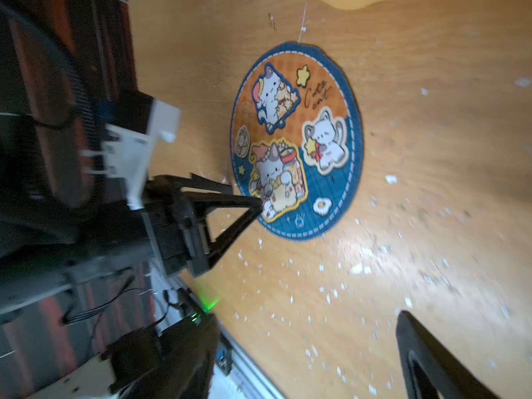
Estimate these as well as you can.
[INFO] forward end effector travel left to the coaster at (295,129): 15.4 cm
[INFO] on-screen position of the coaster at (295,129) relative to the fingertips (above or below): above
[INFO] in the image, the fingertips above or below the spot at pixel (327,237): below
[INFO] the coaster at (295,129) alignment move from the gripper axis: 0.6 cm to the left, then 4.8 cm up
